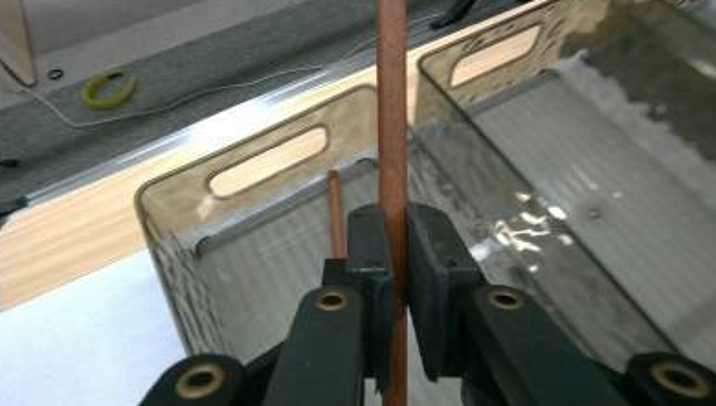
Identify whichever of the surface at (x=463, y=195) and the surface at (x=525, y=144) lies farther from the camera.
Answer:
surface at (x=525, y=144)
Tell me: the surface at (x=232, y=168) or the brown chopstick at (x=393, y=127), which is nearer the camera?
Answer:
brown chopstick at (x=393, y=127)
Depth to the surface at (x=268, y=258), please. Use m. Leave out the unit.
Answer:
0.276
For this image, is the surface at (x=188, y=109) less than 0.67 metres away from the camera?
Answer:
No
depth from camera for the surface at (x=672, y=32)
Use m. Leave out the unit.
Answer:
0.263
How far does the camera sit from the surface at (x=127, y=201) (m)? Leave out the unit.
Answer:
0.328
